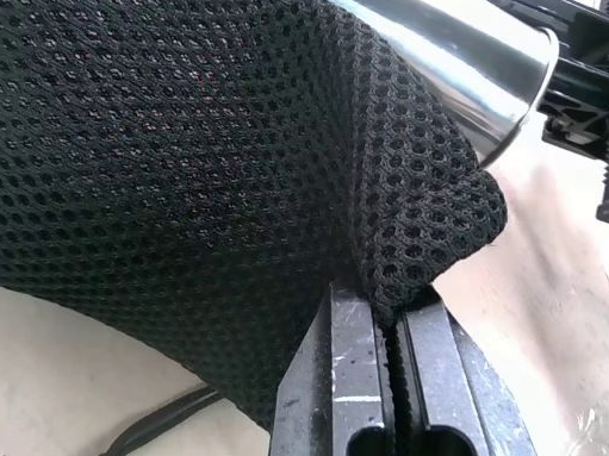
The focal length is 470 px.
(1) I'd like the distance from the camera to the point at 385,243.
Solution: 0.071 m
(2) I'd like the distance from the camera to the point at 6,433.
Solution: 0.114 m
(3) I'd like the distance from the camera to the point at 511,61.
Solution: 0.135 m
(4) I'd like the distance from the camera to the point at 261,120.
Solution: 0.106 m
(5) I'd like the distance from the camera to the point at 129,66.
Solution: 0.103 m
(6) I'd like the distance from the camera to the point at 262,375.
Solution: 0.102 m
